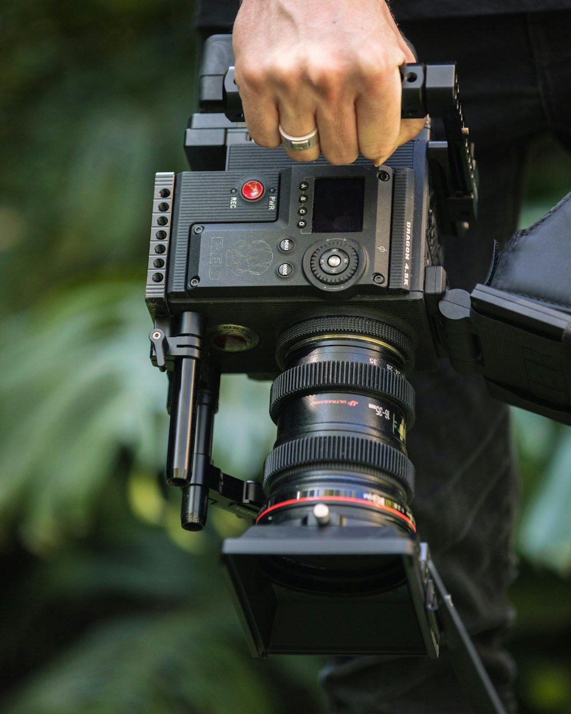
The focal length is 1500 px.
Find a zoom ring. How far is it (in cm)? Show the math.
Position in the image: (337, 456)
Edges: (269, 453), (411, 463)
Apparent span = sqrt((411 - 269)**2 + (463 - 453)**2) = 142 px
Real span ~ 8.1 cm
Distance from the camera = focal length * real span / apparent span = 1500 * 8.1 / 142 = 85.6 cm
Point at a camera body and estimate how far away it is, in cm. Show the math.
Position in the image: (297, 249)
Edges: (149, 262), (436, 236)
Apparent span = sqrt((436 - 149)**2 + (262 - 236)**2) = 288 px
Real span ~ 17.2 cm
Distance from the camera = focal length * real span / apparent span = 1500 * 17.2 / 288 = 89.6 cm
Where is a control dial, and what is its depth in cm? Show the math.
Position in the image: (334, 262)
Edges: (311, 271), (357, 255)
Apparent span = sqrt((357 - 311)**2 + (271 - 255)**2) = 49 px
Real span ~ 2.8 cm
Distance from the camera = focal length * real span / apparent span = 1500 * 2.8 / 49 = 85.7 cm
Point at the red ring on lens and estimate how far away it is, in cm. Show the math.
Position in the image: (340, 500)
Edges: (265, 508), (413, 521)
Apparent span = sqrt((413 - 265)**2 + (521 - 508)**2) = 149 px
Real span ~ 8.1 cm
Distance from the camera = focal length * real span / apparent span = 1500 * 8.1 / 149 = 81.5 cm
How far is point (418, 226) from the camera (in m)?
0.883
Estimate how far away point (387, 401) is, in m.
0.879
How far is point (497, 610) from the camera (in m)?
1.071
